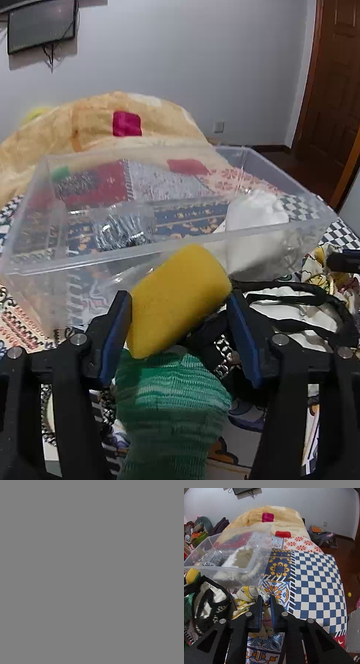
[request] what depth is the floral cloth at [248, 594] at
[reply] Estimated at 11.5 cm.
[request] Tell which is farther away: pixel [270, 512] or pixel [254, 617].
[reply] pixel [270, 512]
[request] How far is pixel [303, 601] from where the picture was taken?
[reply] It's about 13.7 cm away.
[request] what's the real distance the floral cloth at [248, 594] to pixel [254, 617]
[reply] Approximately 4.7 cm.
[request] Of pixel [226, 594] and pixel [206, 522], which lies nearer to the camera?
[reply] Pixel [226, 594], by the look of it.
